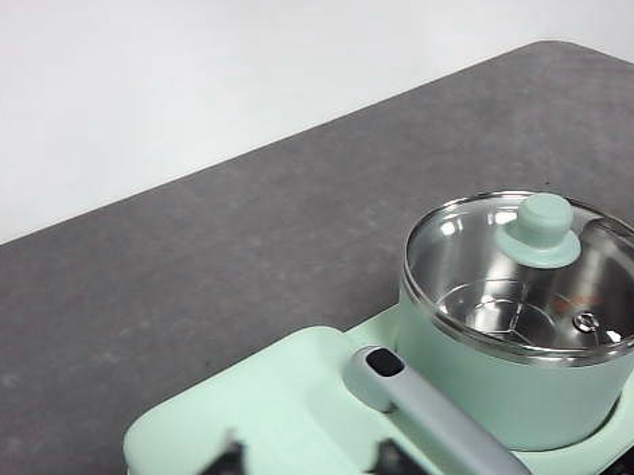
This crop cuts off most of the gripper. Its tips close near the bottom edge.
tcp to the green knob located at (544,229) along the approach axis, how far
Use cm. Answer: about 24.1 centimeters
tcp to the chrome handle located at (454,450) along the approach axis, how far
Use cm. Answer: about 16.0 centimeters
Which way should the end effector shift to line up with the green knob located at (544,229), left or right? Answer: right
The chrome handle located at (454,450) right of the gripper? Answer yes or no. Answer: yes
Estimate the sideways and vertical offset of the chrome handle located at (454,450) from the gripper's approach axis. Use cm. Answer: 7.0 centimeters right; 10.2 centimeters down
